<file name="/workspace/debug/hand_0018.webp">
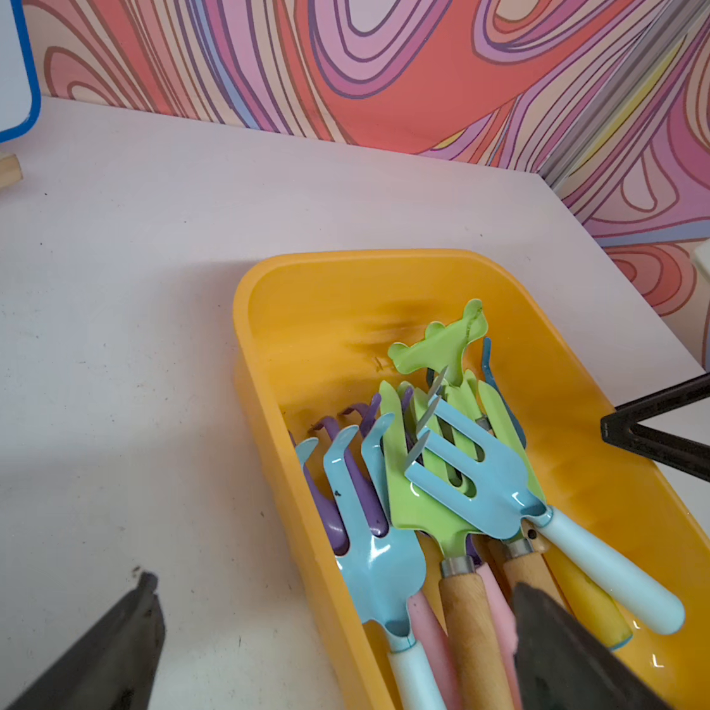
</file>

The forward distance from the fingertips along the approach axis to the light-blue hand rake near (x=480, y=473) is 0.14 meters.
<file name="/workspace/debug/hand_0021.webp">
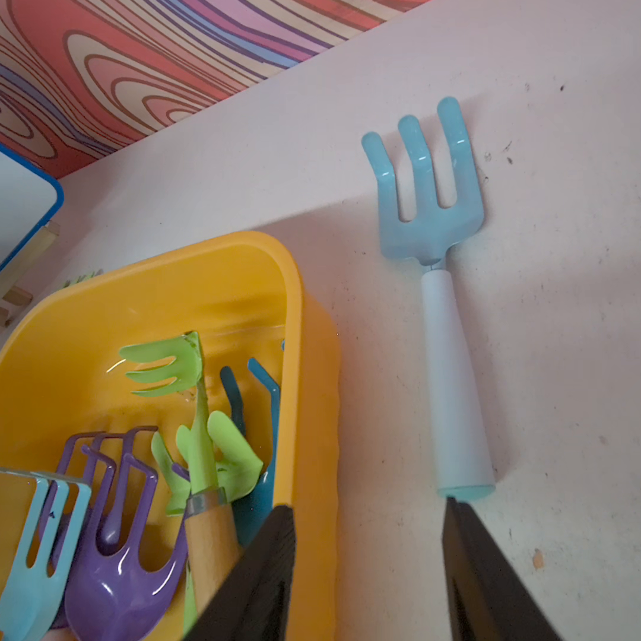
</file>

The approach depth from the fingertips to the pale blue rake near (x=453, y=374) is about 0.09 meters.
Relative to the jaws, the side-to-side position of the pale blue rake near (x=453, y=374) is 0.03 meters to the right.
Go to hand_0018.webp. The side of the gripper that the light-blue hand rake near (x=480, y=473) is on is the right.
